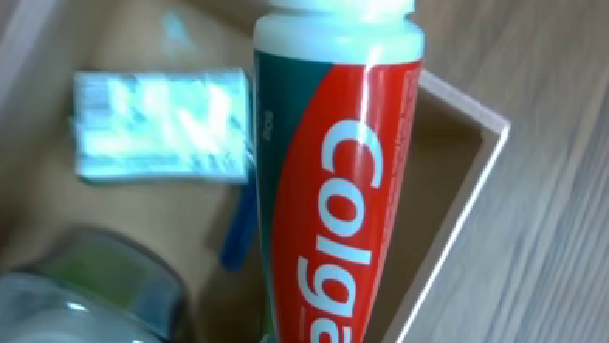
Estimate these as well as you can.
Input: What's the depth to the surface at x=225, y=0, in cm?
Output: That's 23.1 centimeters.
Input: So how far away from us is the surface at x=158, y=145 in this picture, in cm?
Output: It's about 26.0 centimeters away.
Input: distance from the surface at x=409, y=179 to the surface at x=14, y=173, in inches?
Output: I get 7.9 inches.
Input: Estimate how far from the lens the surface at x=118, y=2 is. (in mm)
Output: Close to 268 millimeters.
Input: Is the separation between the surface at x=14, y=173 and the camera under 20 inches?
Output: yep
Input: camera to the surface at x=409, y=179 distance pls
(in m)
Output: The depth is 0.287 meters.
